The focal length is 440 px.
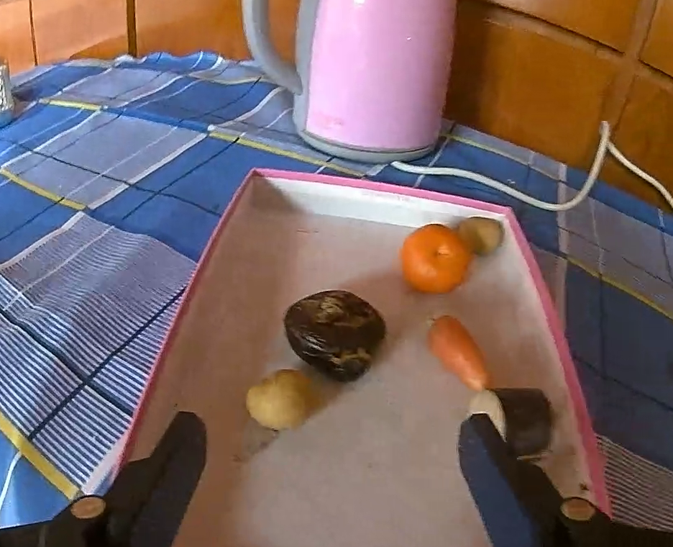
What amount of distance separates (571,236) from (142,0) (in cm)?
74.3

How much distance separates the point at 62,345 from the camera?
7.88 inches

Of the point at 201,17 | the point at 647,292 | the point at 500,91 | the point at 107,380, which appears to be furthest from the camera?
the point at 201,17

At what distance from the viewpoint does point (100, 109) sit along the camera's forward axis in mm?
469

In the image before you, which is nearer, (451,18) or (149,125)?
(451,18)

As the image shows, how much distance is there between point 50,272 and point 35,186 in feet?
0.48

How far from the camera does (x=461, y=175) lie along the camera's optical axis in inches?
15.02

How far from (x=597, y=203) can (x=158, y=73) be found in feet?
2.03

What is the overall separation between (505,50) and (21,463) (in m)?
0.57

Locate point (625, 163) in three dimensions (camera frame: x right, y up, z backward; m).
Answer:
(0.316, 0.125, -0.400)

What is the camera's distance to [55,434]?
0.16 metres

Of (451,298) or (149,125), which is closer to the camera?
(451,298)

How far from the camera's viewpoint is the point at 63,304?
0.728 feet

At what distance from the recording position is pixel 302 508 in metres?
0.16

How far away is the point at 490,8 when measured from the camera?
0.43 metres

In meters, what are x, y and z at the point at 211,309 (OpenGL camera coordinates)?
(-0.065, -0.019, -0.224)

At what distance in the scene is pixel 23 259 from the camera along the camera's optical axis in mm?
252

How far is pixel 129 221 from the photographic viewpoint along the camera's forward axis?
29.7 cm

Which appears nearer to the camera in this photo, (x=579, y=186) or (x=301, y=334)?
(x=301, y=334)

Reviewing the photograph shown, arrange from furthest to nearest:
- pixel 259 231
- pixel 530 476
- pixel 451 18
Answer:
pixel 451 18 > pixel 259 231 > pixel 530 476

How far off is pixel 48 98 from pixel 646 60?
0.79 m

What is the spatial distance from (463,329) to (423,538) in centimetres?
10.6

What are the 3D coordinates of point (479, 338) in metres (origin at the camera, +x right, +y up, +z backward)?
(0.081, -0.036, -0.239)
